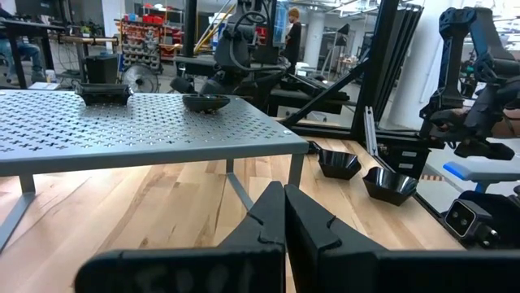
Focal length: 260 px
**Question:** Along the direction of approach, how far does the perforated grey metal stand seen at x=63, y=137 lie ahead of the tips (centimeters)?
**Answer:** 11.4

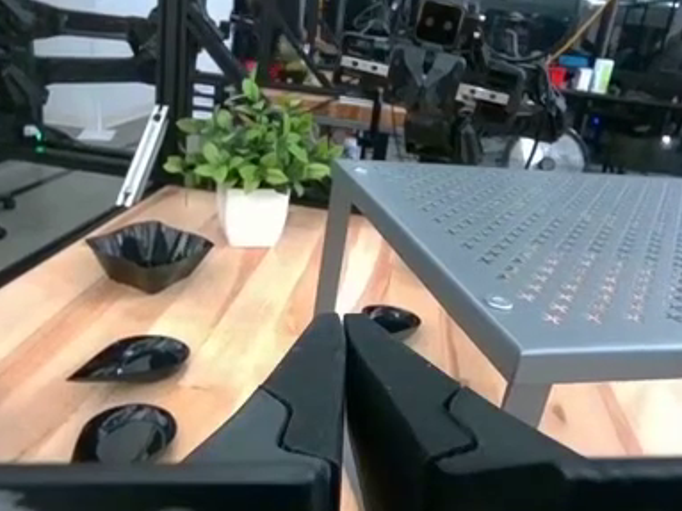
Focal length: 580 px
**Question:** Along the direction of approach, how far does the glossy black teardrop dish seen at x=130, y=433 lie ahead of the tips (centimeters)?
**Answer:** 16.8

